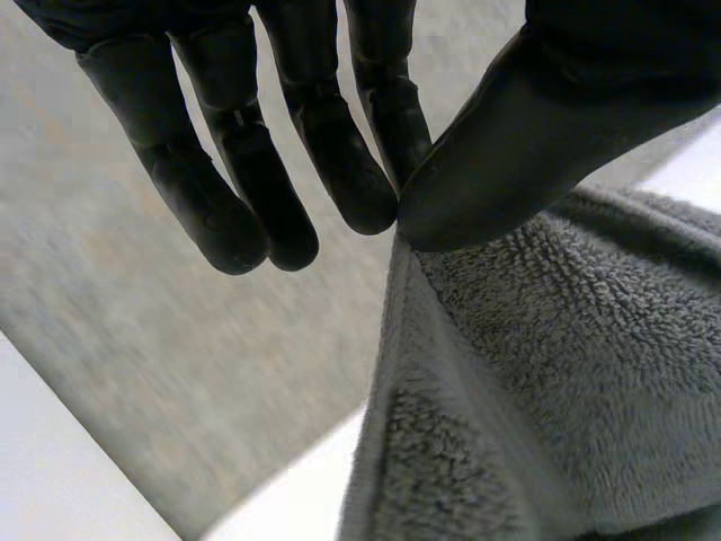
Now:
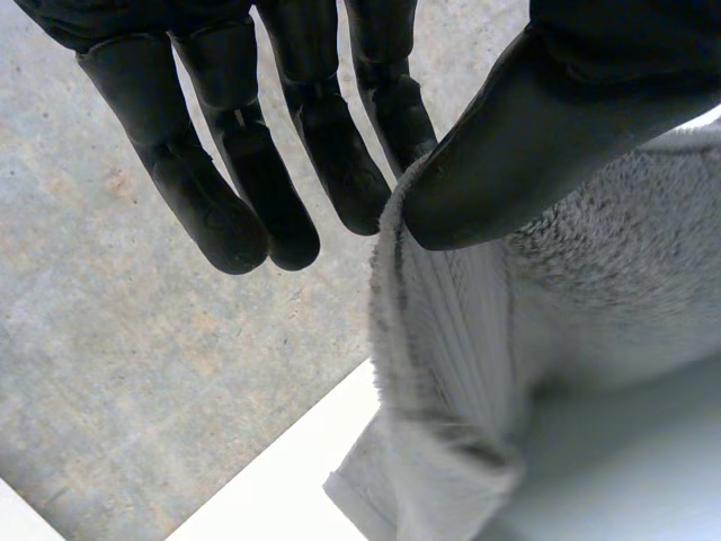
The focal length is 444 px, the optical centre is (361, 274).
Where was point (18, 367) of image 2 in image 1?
[115, 358]
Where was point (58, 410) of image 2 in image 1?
[145, 397]
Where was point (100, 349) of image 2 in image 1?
[180, 346]
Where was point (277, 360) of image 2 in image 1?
[332, 362]
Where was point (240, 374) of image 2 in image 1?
[298, 374]
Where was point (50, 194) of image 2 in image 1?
[141, 210]
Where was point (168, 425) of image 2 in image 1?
[235, 415]
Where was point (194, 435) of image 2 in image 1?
[257, 425]
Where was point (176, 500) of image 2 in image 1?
[240, 481]
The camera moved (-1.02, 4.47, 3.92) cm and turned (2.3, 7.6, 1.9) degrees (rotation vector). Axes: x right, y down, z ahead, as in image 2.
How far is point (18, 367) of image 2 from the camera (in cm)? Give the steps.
Same point in image 1: (115, 358)
Lens distortion: small
With the camera's turn undone = (115, 358) rotated by (-2.3, -7.6, -1.9) degrees = (32, 395)
Parallax in y = 395 - 367 = 28 px
Pixels from centre = 395 - 274 = 121 px
Depth = (focal length * move down - pixels from centre * move ahead) / parallax = (444 * 4.47 - 121 * 3.92) / 28 = (1984.68 - 474.32) / 28 = 1510.36 / 28 = 53.9 cm
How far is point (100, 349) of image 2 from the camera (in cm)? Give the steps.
Same point in image 1: (180, 346)
Lens distortion: small
With the camera's turn undone = (180, 346) rotated by (-2.3, -7.6, -1.9) degrees = (108, 377)
Parallax in y = 377 - 349 = 28 px
Pixels from centre = 377 - 274 = 103 px
Depth = (focal length * move down - pixels from centre * move ahead) / parallax = (444 * 4.47 - 103 * 3.92) / 28 = (1984.68 - 403.76) / 28 = 1580.92 / 28 = 56.5 cm
